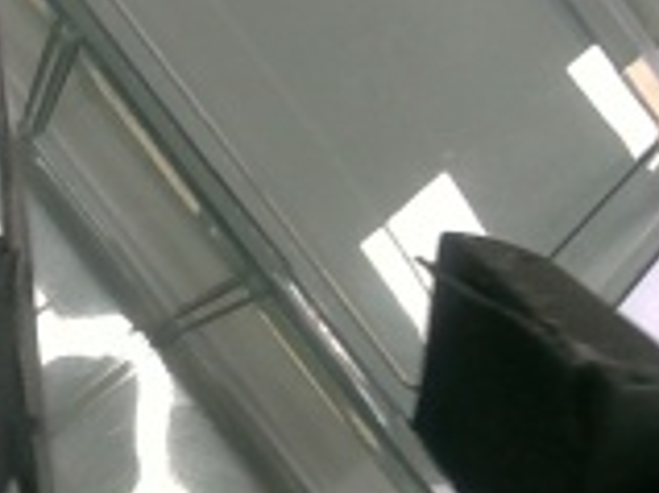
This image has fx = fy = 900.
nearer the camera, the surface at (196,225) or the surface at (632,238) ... the surface at (196,225)
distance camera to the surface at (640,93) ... 24 centimetres
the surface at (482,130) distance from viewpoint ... 22 centimetres
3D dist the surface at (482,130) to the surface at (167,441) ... 10 centimetres
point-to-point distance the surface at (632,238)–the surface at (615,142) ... 2 centimetres
